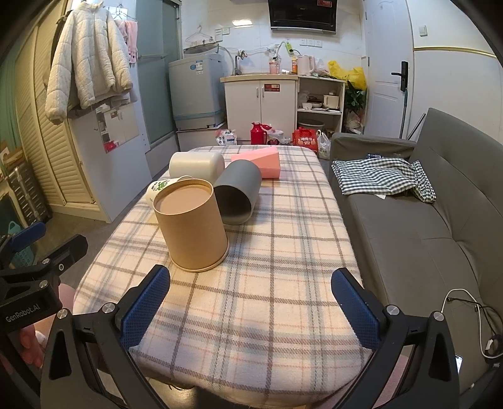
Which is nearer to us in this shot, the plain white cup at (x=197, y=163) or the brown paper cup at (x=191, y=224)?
The brown paper cup.
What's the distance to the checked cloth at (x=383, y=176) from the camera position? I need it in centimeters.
73.8 centimeters.
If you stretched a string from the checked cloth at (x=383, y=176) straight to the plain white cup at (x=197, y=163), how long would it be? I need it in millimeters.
812 millimeters.
